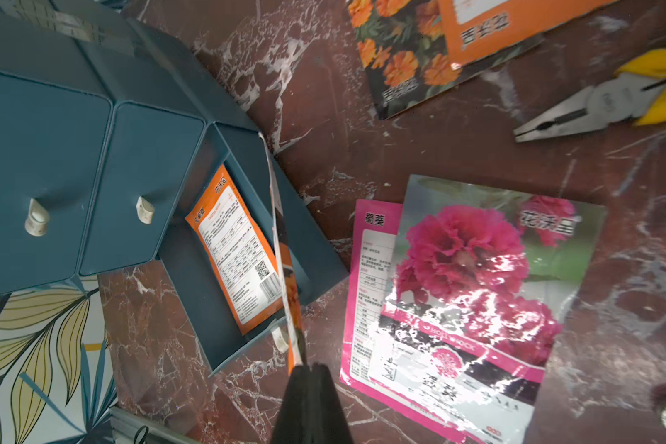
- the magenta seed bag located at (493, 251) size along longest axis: 180 millimeters.
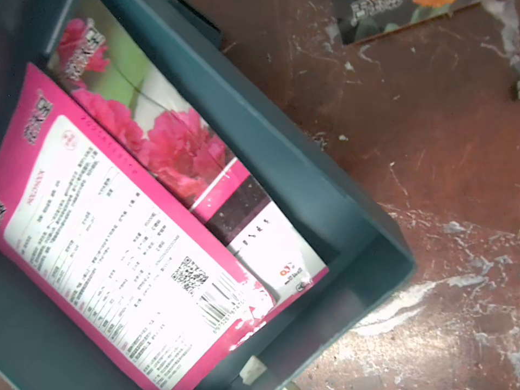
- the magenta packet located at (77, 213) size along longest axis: 171 millimeters.
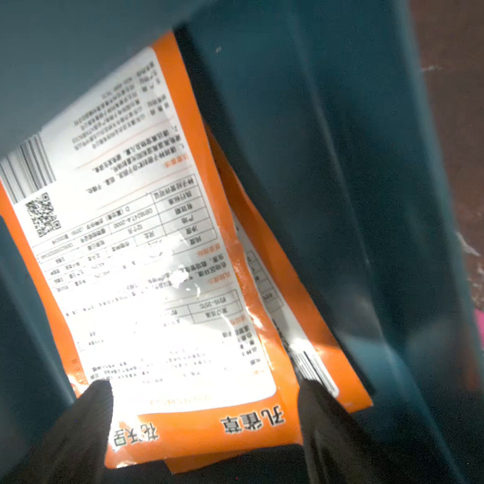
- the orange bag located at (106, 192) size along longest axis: 172 millimeters.
